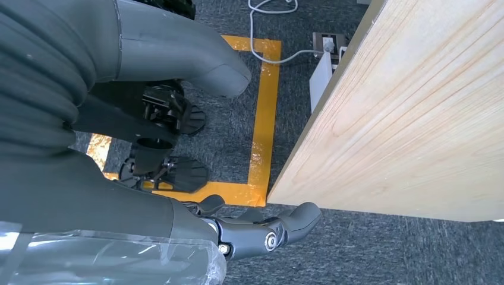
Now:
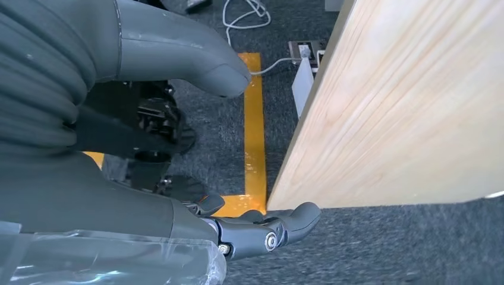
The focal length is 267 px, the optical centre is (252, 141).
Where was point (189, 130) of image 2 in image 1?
[200, 112]
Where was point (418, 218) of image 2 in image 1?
[418, 231]
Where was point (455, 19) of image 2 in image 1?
[486, 52]
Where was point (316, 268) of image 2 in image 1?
[307, 265]
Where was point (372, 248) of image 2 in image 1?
[366, 254]
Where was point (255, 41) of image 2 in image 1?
[279, 28]
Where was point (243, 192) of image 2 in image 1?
[246, 181]
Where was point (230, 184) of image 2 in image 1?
[234, 172]
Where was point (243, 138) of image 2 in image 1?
[253, 127]
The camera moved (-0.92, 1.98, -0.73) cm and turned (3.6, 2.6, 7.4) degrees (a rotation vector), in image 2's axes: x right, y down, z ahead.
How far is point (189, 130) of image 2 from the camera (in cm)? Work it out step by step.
Same point in image 1: (200, 112)
Lens distortion: small
Without the rotation = (200, 112) rotated by (-3.6, -2.6, -7.4) degrees = (185, 136)
Disparity in y = 136 − 130 = 6 px, too small to triangulate
Estimated depth ≈ 80.3 cm
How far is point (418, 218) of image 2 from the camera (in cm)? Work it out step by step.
Same point in image 1: (418, 231)
Lens distortion: small
Without the rotation = (418, 231) rotated by (-3.6, -2.6, -7.4) degrees = (416, 226)
Disparity in y = 226 − 218 = 8 px, too small to triangulate
Estimated depth ≈ 73.9 cm
